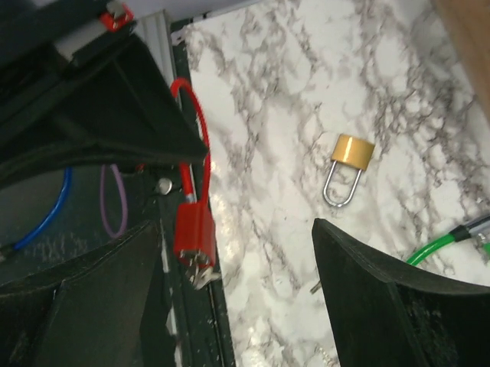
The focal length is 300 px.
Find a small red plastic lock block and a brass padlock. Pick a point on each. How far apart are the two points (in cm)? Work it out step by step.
Small red plastic lock block: pixel (194, 228), depth ≈ 17.3 cm
Brass padlock: pixel (353, 152), depth ≈ 46.8 cm
Gap across the image ≈ 21.0 cm
Depth gap = 46.8 − 17.3 = 29.5 cm
Distance = √(gap across the image² + depth gap²) = √(21.0² + 29.5²) = 36.2 cm
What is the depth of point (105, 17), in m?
0.132
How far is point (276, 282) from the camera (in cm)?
46.1
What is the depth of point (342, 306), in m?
0.101
